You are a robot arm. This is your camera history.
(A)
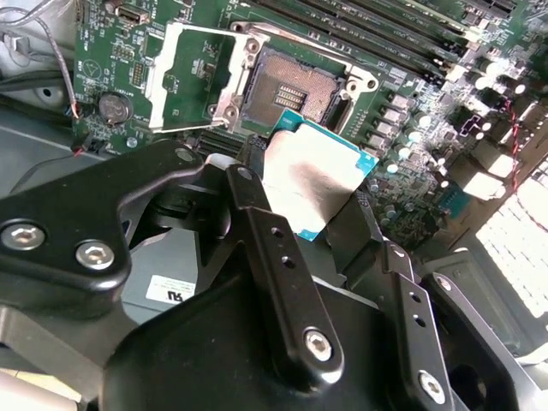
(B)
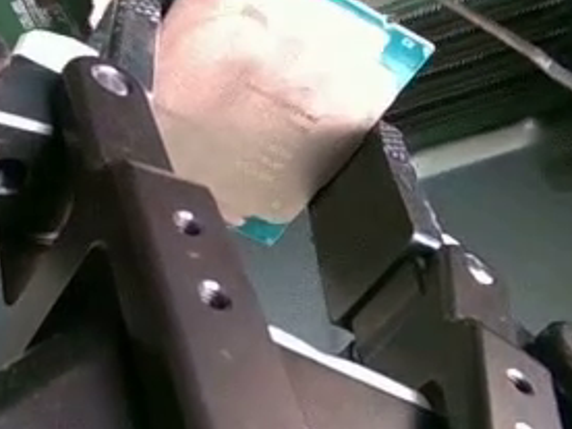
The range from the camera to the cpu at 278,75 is 141 mm.
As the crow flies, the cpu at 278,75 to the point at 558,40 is 131 mm.
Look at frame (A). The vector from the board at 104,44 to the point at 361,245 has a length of 204 mm.
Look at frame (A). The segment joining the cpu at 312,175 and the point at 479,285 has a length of 154 mm.
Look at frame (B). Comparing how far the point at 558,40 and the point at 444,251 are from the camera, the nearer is the point at 444,251.
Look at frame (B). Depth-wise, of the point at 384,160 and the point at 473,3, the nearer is the point at 384,160.
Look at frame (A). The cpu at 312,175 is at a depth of 150 mm.
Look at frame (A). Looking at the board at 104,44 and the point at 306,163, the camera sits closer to the point at 306,163.
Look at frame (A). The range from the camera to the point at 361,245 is 131 mm.
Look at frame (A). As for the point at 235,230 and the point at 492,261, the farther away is the point at 492,261.
